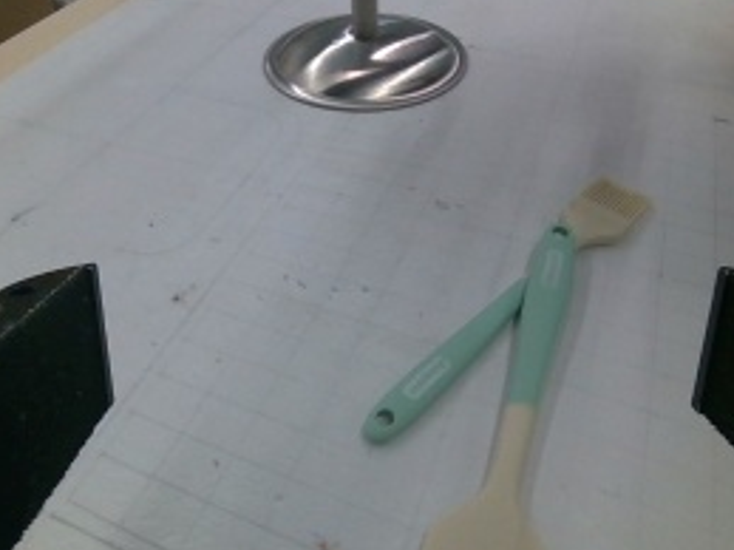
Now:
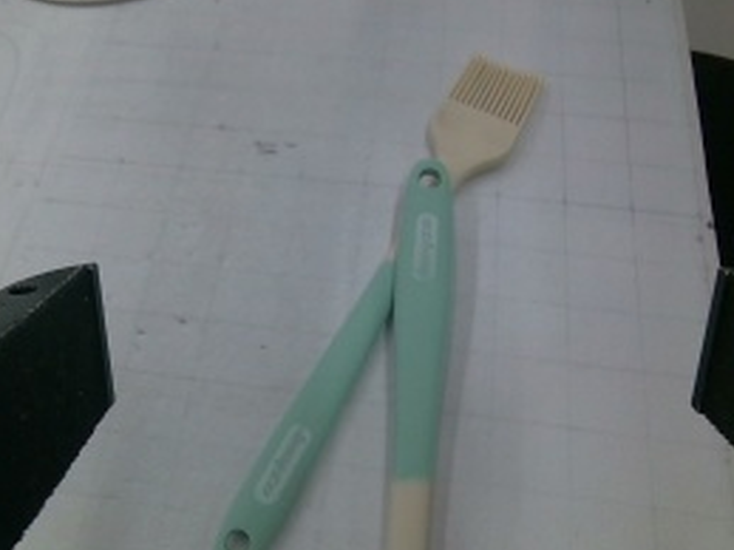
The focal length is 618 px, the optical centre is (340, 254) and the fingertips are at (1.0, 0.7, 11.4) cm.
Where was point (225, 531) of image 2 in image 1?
[376, 411]
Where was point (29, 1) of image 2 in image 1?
[293, 101]
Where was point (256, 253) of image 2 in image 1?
[425, 261]
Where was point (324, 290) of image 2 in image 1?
[471, 291]
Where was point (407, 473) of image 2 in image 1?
[519, 399]
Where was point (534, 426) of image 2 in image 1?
[620, 405]
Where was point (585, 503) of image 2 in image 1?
[657, 462]
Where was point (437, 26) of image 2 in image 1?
[576, 158]
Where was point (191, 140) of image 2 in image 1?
[389, 191]
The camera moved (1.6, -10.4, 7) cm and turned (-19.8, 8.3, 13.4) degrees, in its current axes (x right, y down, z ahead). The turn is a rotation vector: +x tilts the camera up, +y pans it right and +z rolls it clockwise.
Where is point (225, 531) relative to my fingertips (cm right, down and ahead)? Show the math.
Match in image 1: (376, 411)
Lens distortion: small
With the camera's turn undone = (376, 411) rotated by (19.8, -8.3, -13.4) degrees = (296, 194)
Parallax in y = 194 - 531 = -337 px
Pixels from centre = 194 - 254 = -60 px
Depth = (focal length * move down - pixels from centre * move ahead) / parallax = (618 * (-10.4) - (-60) * 7) / (-337) = (-6427.2 - (-420)) / (-337) = -6007.2 / (-337) = 17.8 cm
Right of the camera = (x - centre x) * depth / focal length = (225 - 340) * 17.8 / 618 = -3.3 cm
Down from the camera = (y - centre y) * depth / focal length = (531 - 254) * 17.8 / 618 = 8.0 cm
Offset = (right, down, depth) - fingertips = (-3.3, 8.0, 17.8) - (1.0, 0.7, 11.4) = (-4.3, 7.3, 6.4) cm
Would closing now pinch that exact spot? no
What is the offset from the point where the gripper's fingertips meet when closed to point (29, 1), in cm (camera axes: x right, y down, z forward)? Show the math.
Match in image 1: (293, 101)
Lens distortion: small
With the camera's turn undone = (293, 101) rotated by (19.8, -8.3, -13.4) degrees = (116, -134)
Parallax in y = -134 - 1 = -135 px
Pixels from centre = -134 - 254 = -388 px
Depth = (focal length * move down - pixels from centre * move ahead) / parallax = (618 * (-10.4) - (-388) * 7) / (-135) = (-6427.2 - (-2716)) / (-135) = -3711.2 / (-135) = 27.5 cm
Right of the camera ≈ -14.0 cm
Down from the camera ≈ -11.4 cm
Offset = (right, down, depth) - fingertips = (-14.0, -11.4, 27.5) - (1.0, 0.7, 11.4) = (-15.0, -12.1, 16.1) cm
Would closing now pinch that exact spot? no
